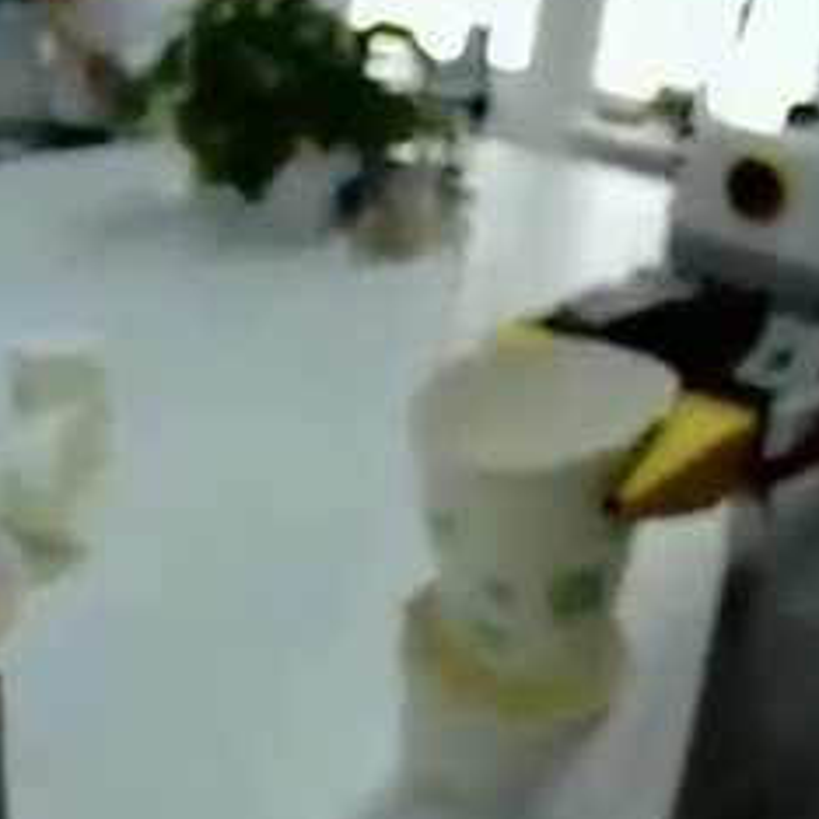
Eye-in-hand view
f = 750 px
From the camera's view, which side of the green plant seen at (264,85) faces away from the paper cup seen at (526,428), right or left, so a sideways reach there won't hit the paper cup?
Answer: left
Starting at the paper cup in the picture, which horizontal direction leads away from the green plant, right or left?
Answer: right
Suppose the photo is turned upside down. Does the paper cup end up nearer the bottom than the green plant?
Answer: no
